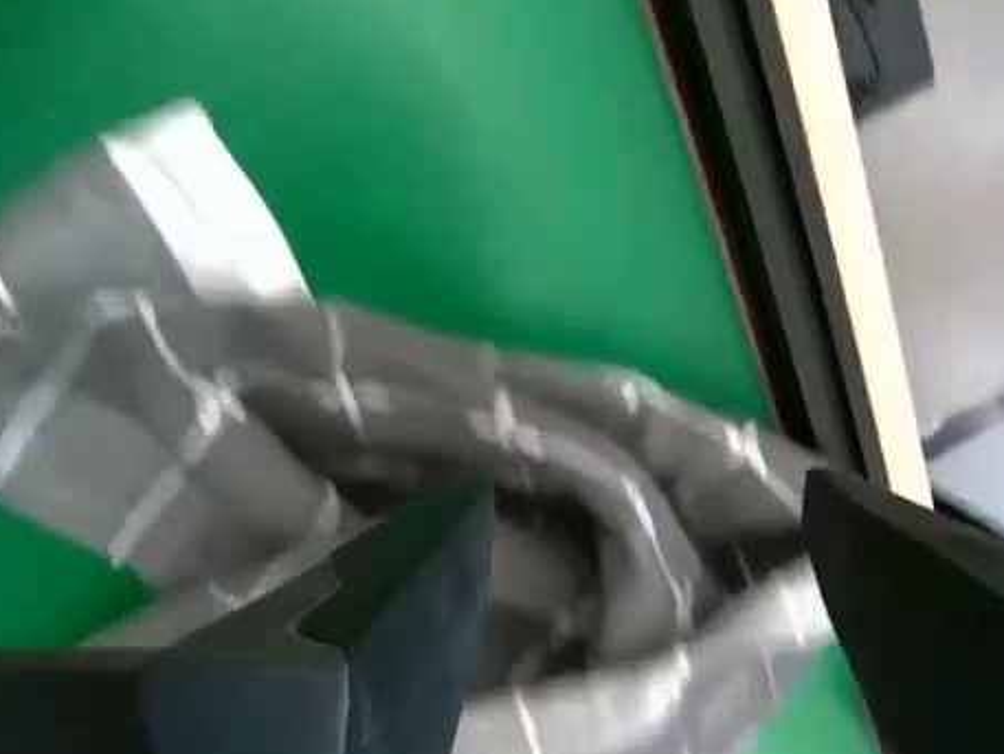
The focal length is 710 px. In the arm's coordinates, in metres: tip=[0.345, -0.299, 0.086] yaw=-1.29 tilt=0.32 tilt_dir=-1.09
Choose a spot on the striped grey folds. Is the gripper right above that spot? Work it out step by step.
Striped grey folds: at (429, 453)
Where the gripper would land: (573, 395)
Offset right in the picture ~ -0.032 m
Offset up in the picture ~ -0.009 m
Picture right, in the arm's axes = (cos(yaw), sin(yaw)) = (cos(-1.29), sin(-1.29)) = (0.277, -0.961)
Picture up, in the arm's axes = (-sin(yaw), cos(yaw)) = (0.961, 0.277)
Move = offset right * picture right + offset up * picture up = -0.032 * (0.277, -0.961) + (-0.009) * (0.961, 0.277) = (-0.018, 0.028) m
Goal = tip + move = (0.345, -0.299) + (-0.018, 0.028) = (0.327, -0.271) m
Length of the move = sqrt((-0.018)**2 + 0.028**2) = 0.033 m
Lined up (within 0.02 m)? 0.033 >= 0.02, so no
